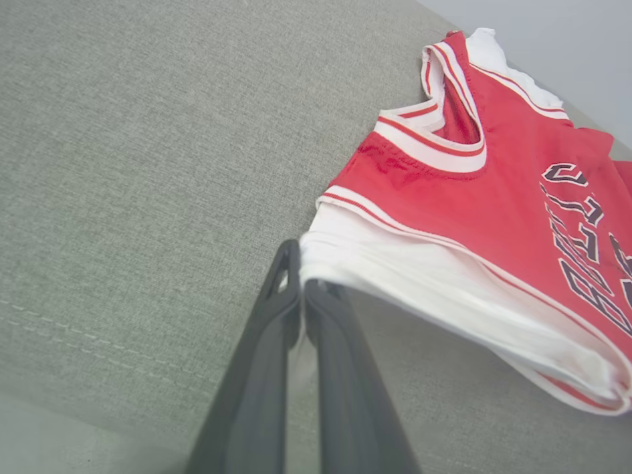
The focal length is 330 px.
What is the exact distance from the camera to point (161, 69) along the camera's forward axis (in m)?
0.193

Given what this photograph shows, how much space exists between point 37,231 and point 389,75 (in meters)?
0.260

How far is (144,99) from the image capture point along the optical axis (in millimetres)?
182

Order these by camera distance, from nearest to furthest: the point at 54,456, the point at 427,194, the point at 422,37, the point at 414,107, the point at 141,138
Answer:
the point at 54,456, the point at 141,138, the point at 427,194, the point at 414,107, the point at 422,37

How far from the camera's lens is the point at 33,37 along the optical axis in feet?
0.573

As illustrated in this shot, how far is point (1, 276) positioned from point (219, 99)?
0.460 ft

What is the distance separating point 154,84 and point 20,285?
12.6cm

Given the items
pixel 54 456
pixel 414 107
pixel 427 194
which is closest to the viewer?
pixel 54 456

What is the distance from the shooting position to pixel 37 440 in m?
0.122

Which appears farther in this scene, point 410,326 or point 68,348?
point 410,326

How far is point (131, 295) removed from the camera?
148 millimetres

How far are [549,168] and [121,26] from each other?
1.141 ft

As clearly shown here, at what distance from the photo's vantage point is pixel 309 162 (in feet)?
0.659

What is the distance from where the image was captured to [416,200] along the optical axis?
20.3 cm

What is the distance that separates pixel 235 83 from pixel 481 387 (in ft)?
0.792

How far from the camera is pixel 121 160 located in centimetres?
16.5

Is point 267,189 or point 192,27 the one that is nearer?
point 267,189

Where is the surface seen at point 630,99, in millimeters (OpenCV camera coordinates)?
(605, -264, 594)

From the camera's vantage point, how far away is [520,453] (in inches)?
7.52

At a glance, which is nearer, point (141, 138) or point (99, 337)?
point (99, 337)

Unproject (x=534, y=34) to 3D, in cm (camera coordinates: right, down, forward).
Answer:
(39.3, -36.4, 56.0)

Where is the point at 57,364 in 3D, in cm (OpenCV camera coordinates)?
(-10.6, 5.2, 13.2)

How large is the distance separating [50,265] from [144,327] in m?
0.049
